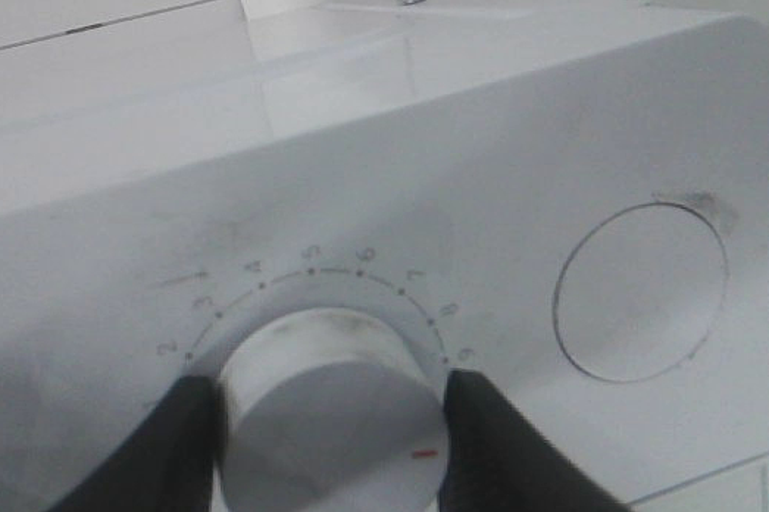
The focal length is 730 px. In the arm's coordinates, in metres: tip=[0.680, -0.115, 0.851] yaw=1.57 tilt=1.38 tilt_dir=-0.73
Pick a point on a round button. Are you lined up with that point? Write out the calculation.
Round button: pixel (640, 293)
Spot straight below the gripper: (321, 432)
Error right in the image ≈ -0.009 m (as if seen from straight overhead; perspective puts the point's pixel right of the landing spot)
Error up in the image ≈ -0.004 m
Image right, in the arm's axes = (cos(yaw), sin(yaw)) = (cos(1.57), sin(1.57)) = (0.001, 1.000)
Image up, in the arm's axes = (-sin(yaw), cos(yaw)) = (-1.000, 0.001)
Move = error right · image right + error up · image up = -0.009 · (0.001, 1.000) + (-0.004) · (-1.000, 0.001) = (0.004, -0.009) m
New position = tip + move = (0.680, -0.115) + (0.004, -0.009) = (0.684, -0.124) m
Length of the move = √(0.004² + (-0.009)²) = 0.010 m
Lined up (within 0.02 m)? 0.010 < 0.02, so yes
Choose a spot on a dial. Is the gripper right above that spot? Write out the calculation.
Dial: pixel (324, 433)
Spot straight below the gripper: (321, 432)
Error right in the image ≈ 0.002 m
Error up in the image ≈ 0.013 m
Image right, in the arm's axes = (cos(yaw), sin(yaw)) = (cos(1.57), sin(1.57)) = (0.001, 1.000)
Image up, in the arm's axes = (-sin(yaw), cos(yaw)) = (-1.000, 0.001)
Move = error right · image right + error up · image up = 0.002 · (0.001, 1.000) + 0.013 · (-1.000, 0.001) = (-0.013, 0.002) m
New position = tip + move = (0.680, -0.115) + (-0.013, 0.002) = (0.667, -0.113) m
Length of the move = √((-0.013)² + 0.002²) = 0.013 m
Lined up (within 0.02 m)? 0.013 < 0.02, so yes
